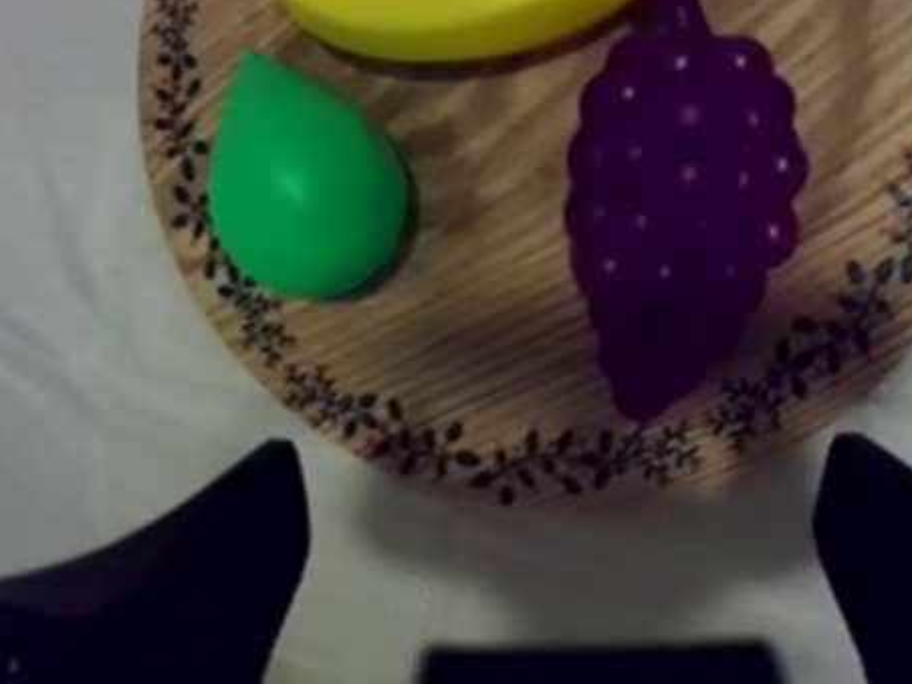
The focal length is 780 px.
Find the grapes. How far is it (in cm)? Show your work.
Location: (685, 198)
Edges: (569, 171), (792, 207)
Apparent span = sqrt((792 - 569)^2 + (207 - 171)^2) = 226 px
Real span: about 6.4 cm
Depth = focal length * real span / apparent span = 780 * 6.4 / 226 = 22.1 cm
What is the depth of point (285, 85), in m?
0.235
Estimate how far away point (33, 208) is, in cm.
31.8
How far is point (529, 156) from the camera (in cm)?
26.5
